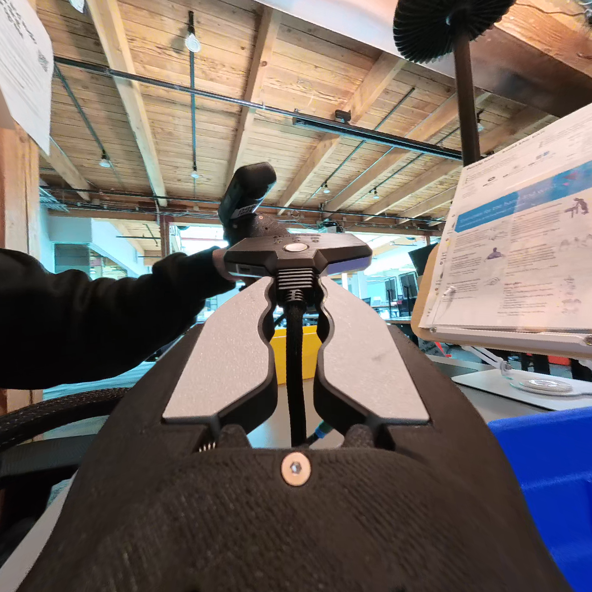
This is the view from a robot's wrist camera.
d(the surface at 92,211, the surface at 385,99)	508.4 centimeters
deeper of the surface at 92,211 and the surface at 544,446	the surface at 92,211
the switch at 296,254-to-surface at 432,273 depth gap	38.0 centimeters
